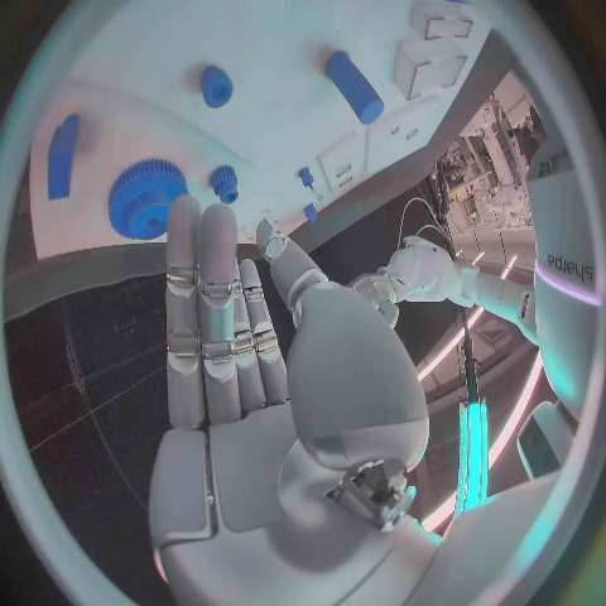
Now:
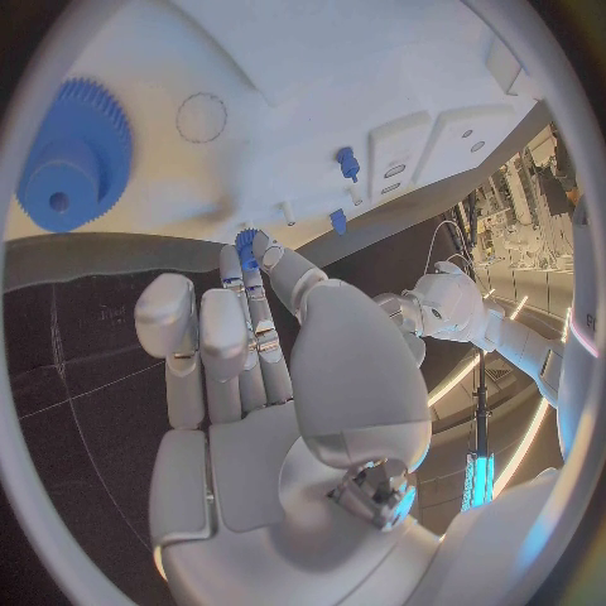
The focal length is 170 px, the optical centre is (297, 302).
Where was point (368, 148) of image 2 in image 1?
[319, 164]
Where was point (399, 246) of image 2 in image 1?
[375, 224]
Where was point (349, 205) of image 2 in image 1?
[315, 200]
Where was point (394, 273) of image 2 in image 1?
[373, 249]
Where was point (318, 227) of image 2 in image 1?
[296, 220]
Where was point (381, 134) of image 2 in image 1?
[325, 154]
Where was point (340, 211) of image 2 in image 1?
[310, 205]
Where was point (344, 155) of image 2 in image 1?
[303, 173]
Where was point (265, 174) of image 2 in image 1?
[254, 195]
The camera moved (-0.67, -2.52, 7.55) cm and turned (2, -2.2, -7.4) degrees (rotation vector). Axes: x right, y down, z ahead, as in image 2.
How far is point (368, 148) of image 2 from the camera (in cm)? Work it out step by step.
In image 1: (319, 164)
Lens distortion: too large to triangulate
Estimated depth ~ 10.9 cm
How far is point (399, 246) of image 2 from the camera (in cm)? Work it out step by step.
In image 1: (375, 224)
Lens distortion: too large to triangulate
Estimated depth ~ 60.7 cm
